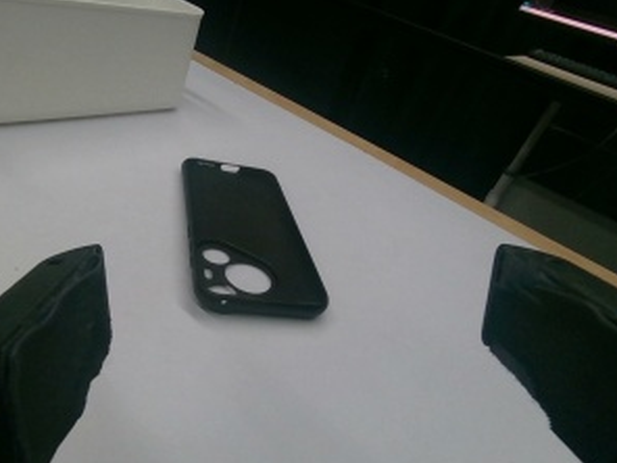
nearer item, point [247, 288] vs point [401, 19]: point [247, 288]
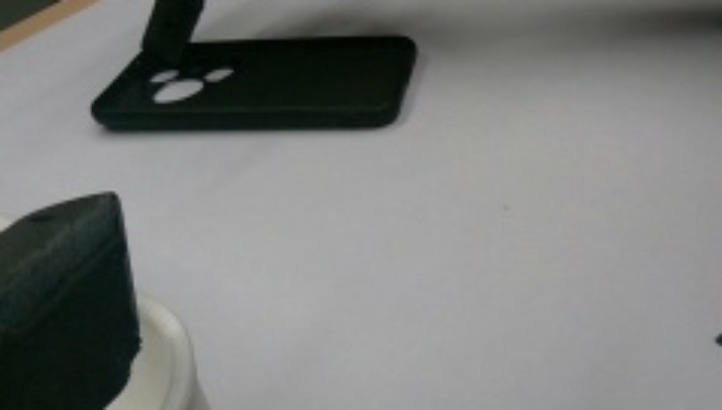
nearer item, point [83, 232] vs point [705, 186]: point [83, 232]
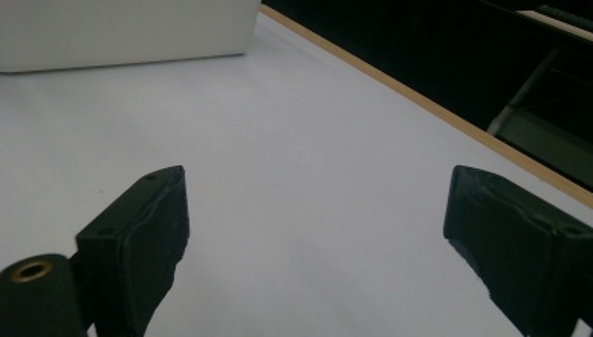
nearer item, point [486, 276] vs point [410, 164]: point [486, 276]
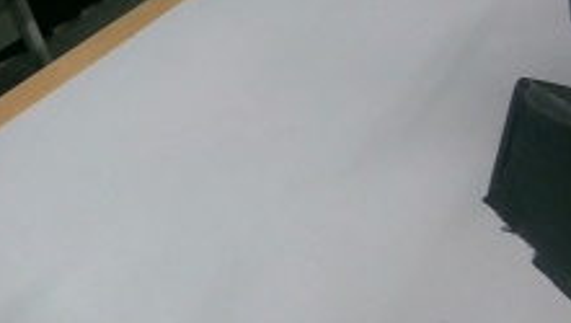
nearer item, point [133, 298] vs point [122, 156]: point [133, 298]
